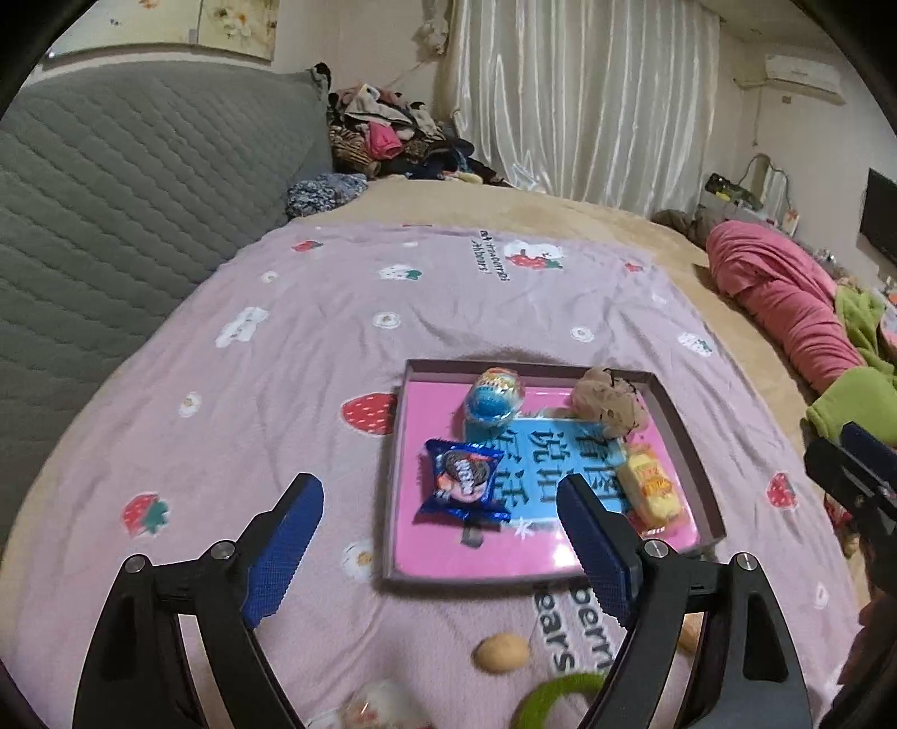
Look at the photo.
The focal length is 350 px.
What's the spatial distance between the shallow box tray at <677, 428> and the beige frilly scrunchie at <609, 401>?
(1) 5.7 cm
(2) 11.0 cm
(2)
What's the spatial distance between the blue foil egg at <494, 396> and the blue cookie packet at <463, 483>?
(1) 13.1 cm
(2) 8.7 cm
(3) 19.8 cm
(2)
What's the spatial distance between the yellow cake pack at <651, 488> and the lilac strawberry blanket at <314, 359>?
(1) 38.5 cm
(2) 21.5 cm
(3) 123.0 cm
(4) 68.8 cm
(1)
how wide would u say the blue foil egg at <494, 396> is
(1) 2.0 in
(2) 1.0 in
(1)
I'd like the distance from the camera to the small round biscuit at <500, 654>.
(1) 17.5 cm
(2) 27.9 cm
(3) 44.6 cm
(1)
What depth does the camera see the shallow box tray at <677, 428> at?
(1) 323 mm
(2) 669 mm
(1)
